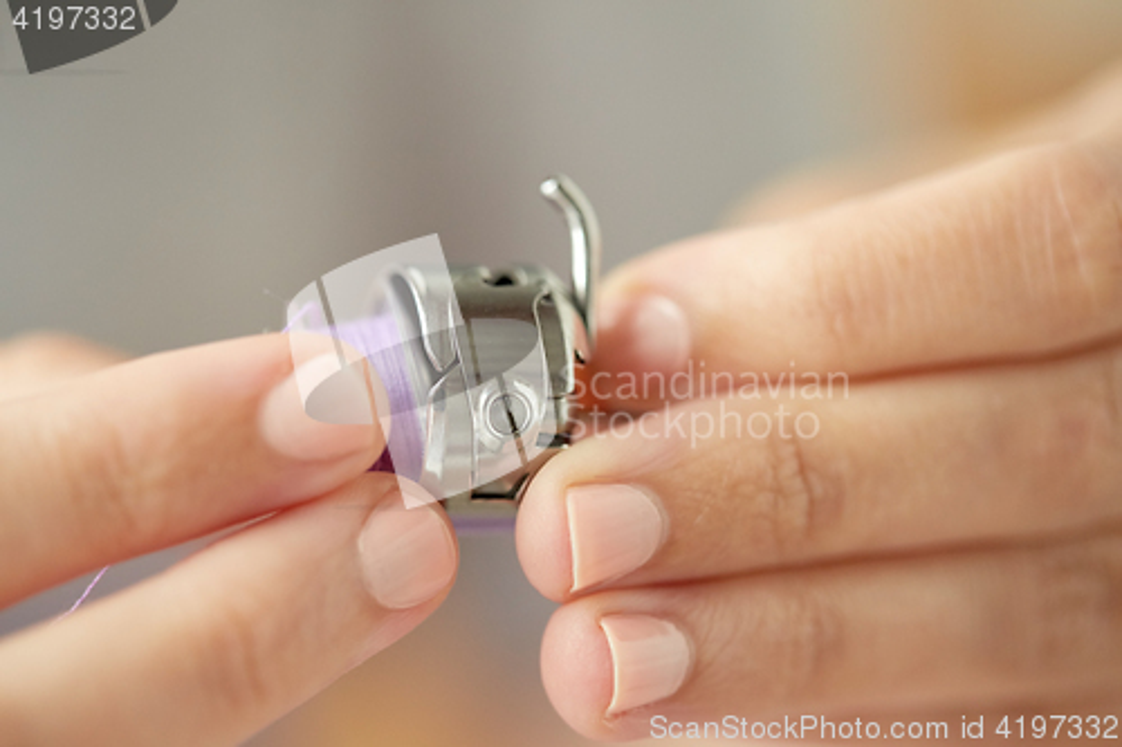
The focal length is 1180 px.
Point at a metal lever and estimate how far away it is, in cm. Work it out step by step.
Pixel: (580, 245)
Edges: (564, 176), (591, 353)
Size in the image = sqrt((591 - 564)^2 + (353 - 176)^2) = 179 px
Real size: about 1.6 cm
Distance from the camera = focal length * real size / size in the image = 1180 * 1.6 / 179 = 10.5 cm
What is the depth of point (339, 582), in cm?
9.2
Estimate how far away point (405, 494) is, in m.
0.09
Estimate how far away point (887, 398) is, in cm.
11.2
